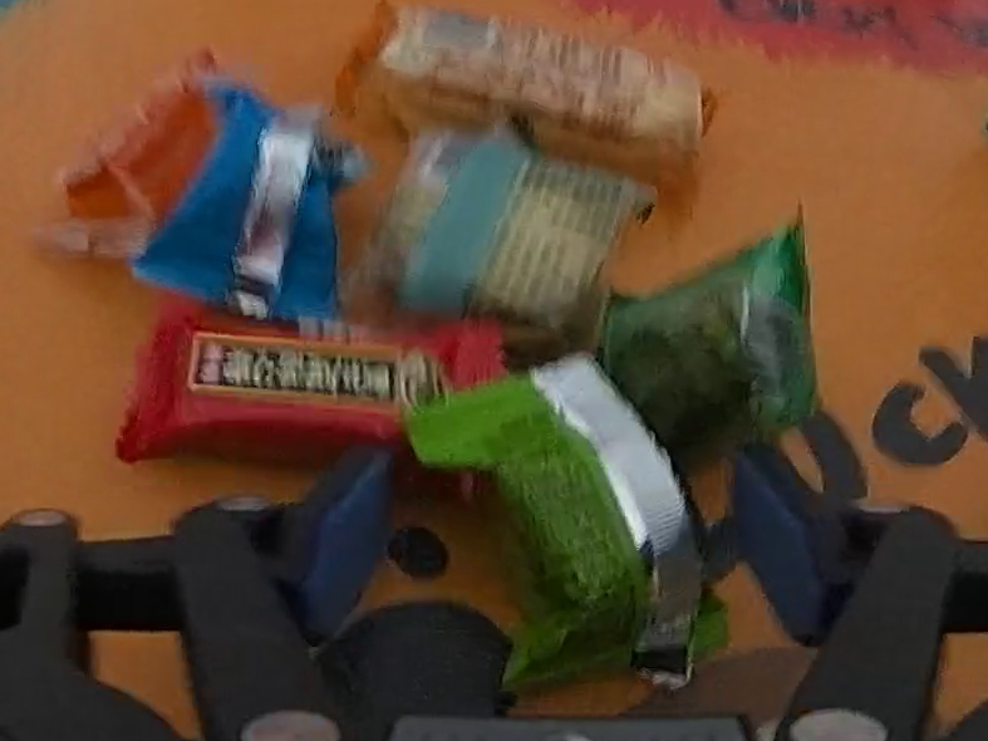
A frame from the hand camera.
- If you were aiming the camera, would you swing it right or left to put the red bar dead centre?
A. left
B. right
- A
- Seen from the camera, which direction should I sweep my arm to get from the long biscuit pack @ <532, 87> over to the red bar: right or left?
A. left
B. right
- A
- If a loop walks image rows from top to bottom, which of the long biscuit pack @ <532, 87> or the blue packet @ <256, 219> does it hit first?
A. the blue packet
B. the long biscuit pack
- B
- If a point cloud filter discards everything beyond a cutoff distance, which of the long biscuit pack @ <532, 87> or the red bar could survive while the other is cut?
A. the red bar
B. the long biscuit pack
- A
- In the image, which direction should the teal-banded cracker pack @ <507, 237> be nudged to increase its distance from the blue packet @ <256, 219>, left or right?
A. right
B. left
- A
